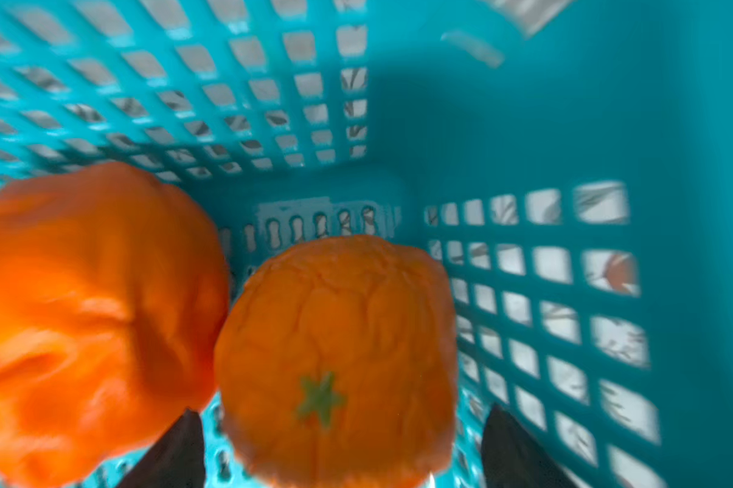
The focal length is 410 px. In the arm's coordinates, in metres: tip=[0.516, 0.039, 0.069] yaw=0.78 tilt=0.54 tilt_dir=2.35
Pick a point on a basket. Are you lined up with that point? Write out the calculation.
Basket: pixel (701, 163)
Going straight down, the gripper lands at: (353, 437)
Gap right in the picture ≈ 0.044 m
Gap up in the picture ≈ 0.052 m
Picture right, in the arm's axes = (cos(yaw), sin(yaw)) = (cos(0.78), sin(0.78)) = (0.711, 0.703)
Picture up, in the arm's axes = (-sin(yaw), cos(yaw)) = (-0.703, 0.711)
Move = gap right × picture right + gap up × picture up = 0.044 × (0.711, 0.703) + 0.052 × (-0.703, 0.711) = (-0.005, 0.068) m
Target = tip + move = (0.516, 0.039) + (-0.005, 0.068) = (0.511, 0.107) m
Length of the move = √((-0.005)² + 0.068²) = 0.068 m
Lined up (within 0.02 m)? 0.068 ≥ 0.02, so no
